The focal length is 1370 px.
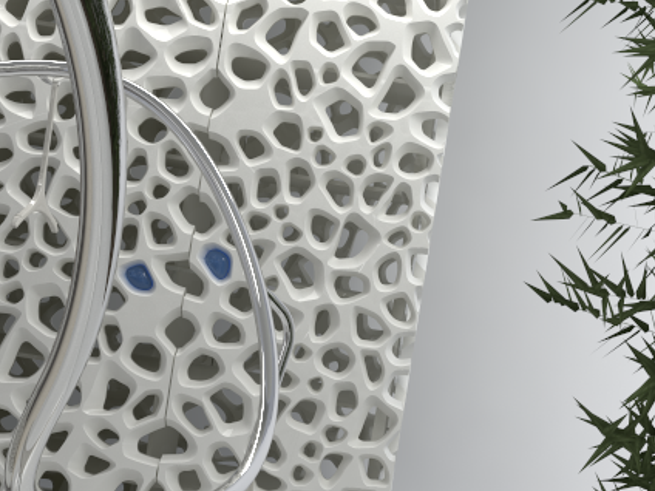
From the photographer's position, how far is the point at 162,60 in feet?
19.5

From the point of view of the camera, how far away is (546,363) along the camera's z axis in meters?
8.03

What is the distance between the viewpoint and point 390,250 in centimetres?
585

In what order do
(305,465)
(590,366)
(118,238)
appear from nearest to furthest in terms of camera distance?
1. (118,238)
2. (305,465)
3. (590,366)

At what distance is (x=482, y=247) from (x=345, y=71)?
8.04ft

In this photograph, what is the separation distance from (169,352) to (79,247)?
3993mm

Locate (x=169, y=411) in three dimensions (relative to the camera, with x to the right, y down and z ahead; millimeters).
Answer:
(-674, 712, 5899)

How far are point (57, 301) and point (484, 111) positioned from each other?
271cm

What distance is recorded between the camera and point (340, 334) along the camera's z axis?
585 centimetres

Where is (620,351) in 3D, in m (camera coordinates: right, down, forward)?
(1.74, 0.62, 8.00)

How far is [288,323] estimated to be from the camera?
15.6 ft

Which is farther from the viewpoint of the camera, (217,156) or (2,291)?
(217,156)

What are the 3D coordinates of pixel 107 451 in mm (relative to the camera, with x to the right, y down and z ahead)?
(-939, 885, 5916)

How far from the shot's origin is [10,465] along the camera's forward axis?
2.57 m

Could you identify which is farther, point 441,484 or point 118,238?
point 441,484

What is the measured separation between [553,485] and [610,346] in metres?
0.90

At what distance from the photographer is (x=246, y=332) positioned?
588 cm

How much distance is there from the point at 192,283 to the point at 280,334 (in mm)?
854

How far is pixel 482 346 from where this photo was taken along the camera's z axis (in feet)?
26.5

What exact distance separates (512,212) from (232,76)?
8.69 feet

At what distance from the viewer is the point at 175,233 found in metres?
5.93

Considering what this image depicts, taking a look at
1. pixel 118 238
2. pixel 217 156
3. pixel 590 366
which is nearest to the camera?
pixel 118 238

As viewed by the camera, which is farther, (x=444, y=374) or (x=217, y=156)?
(x=444, y=374)
